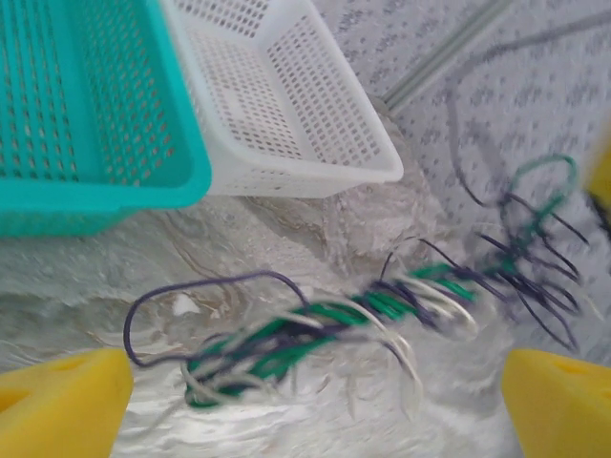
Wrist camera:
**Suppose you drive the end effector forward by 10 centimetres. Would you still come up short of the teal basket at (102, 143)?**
Yes

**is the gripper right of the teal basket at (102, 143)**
Yes

